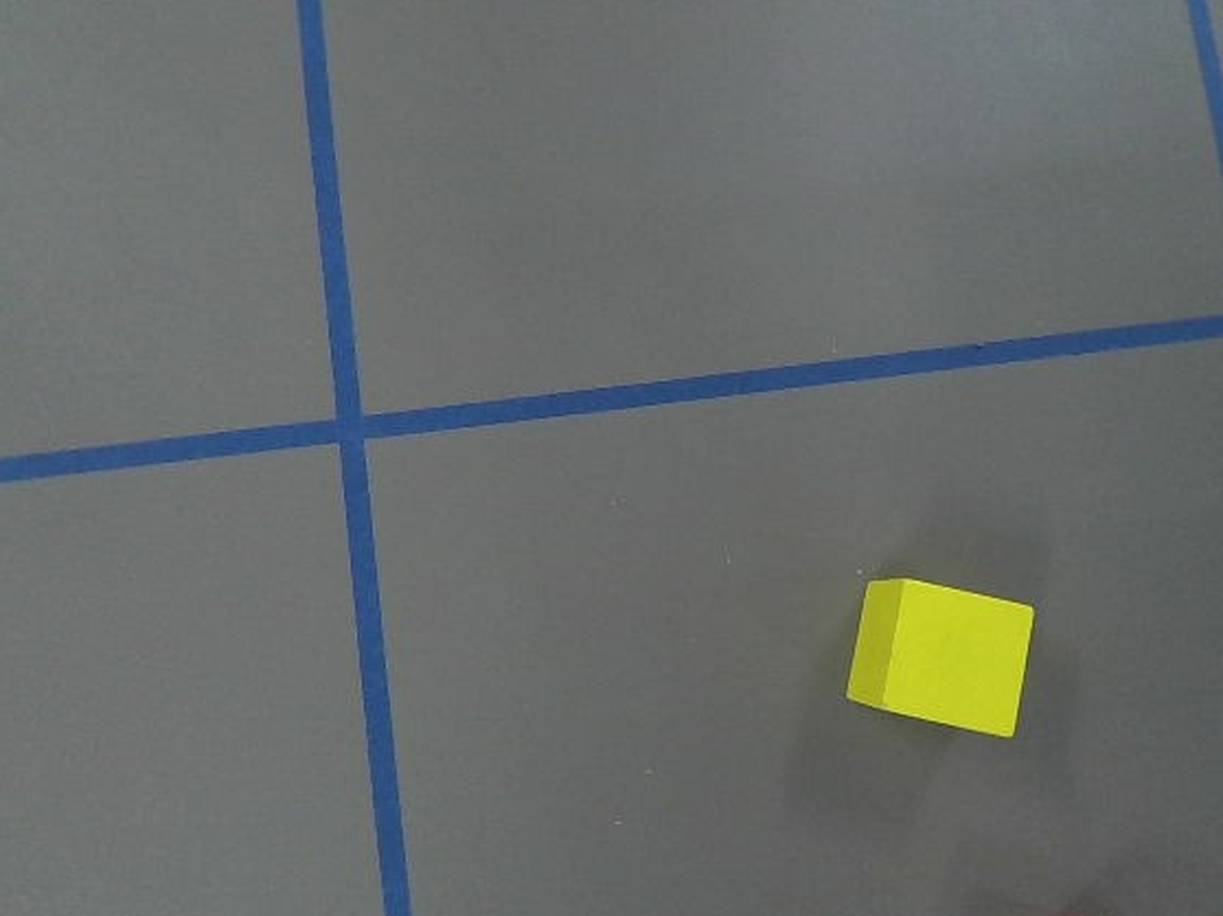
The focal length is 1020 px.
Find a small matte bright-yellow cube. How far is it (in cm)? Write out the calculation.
Location: (941, 654)
Endpoints: (858, 636), (1023, 672)
Span in pixels = sqrt((1023 - 858)^2 + (672 - 636)^2) = 169 px
Real span ≈ 6.2 cm
Depth = focal length * real span / span in pixels = 1020 * 6.2 / 169 = 37.4 cm
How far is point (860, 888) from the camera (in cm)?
41.2
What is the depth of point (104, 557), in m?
0.392
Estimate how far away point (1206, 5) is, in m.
0.479
